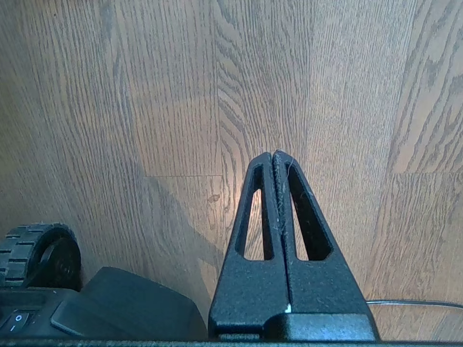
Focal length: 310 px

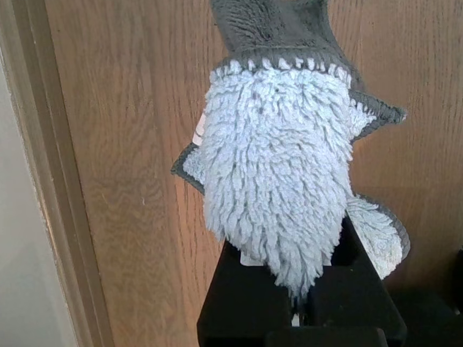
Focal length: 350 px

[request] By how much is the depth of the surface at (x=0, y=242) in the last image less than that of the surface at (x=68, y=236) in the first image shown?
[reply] 12.7cm
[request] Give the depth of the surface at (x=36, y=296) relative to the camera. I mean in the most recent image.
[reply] about 44.7cm
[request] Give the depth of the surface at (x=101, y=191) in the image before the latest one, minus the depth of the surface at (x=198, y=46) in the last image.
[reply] 7.2cm
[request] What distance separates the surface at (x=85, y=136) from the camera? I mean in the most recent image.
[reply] about 47.9cm
